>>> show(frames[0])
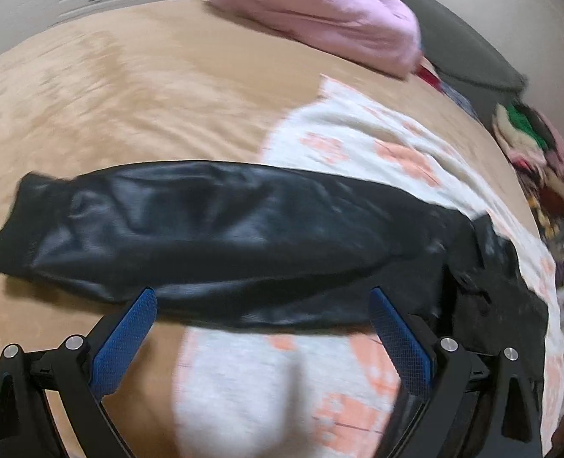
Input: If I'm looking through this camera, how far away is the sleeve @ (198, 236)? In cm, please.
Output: 19
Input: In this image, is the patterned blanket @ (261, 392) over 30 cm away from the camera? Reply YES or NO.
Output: NO
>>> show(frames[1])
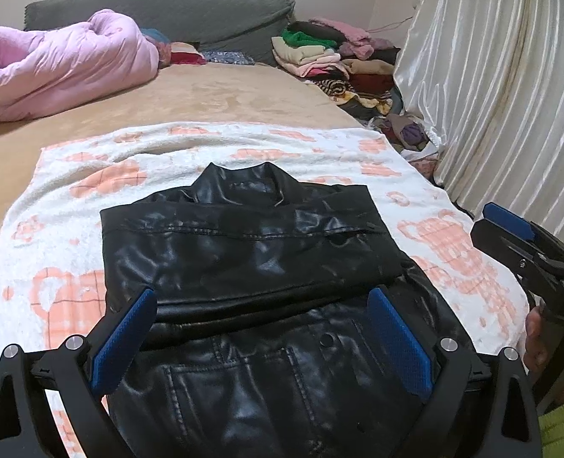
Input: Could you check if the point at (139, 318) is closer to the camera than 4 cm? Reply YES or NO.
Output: NO
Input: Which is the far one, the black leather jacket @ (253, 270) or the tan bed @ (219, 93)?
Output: tan bed
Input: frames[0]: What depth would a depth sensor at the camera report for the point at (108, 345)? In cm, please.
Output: 6
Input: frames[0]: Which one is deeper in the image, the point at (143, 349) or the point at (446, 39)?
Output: point at (446, 39)
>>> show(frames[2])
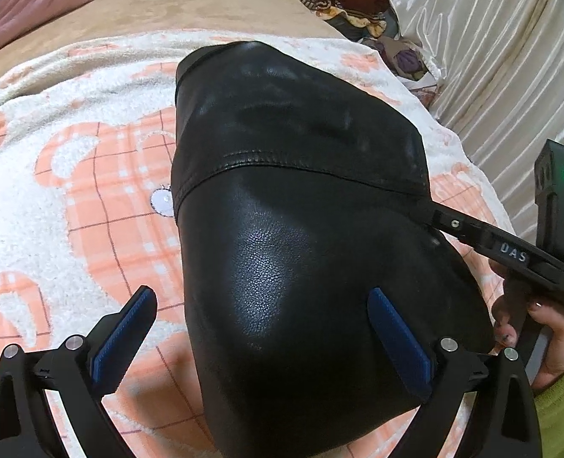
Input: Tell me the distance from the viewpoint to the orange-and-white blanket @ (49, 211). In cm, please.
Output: 16
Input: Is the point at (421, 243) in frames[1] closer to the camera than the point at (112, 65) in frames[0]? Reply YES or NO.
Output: NO
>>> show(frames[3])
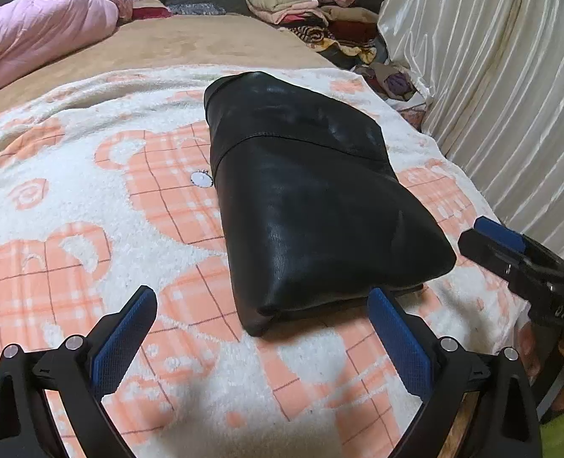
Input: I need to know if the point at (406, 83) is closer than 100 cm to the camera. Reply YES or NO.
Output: NO
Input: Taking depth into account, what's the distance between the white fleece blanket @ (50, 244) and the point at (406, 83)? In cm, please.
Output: 178
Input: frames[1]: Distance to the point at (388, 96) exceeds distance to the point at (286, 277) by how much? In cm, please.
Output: 144
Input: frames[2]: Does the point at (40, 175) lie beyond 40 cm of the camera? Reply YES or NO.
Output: NO
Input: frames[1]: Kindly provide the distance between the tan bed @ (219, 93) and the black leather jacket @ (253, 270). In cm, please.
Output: 86
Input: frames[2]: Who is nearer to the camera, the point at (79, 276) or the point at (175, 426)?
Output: point at (175, 426)
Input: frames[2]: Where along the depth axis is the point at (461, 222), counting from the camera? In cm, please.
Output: 16
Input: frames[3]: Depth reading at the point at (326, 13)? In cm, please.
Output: 122
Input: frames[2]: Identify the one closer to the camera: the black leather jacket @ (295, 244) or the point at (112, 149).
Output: black leather jacket @ (295, 244)
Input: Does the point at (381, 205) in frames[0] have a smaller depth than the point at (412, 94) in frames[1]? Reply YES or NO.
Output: YES
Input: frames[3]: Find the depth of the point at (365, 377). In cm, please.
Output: 20
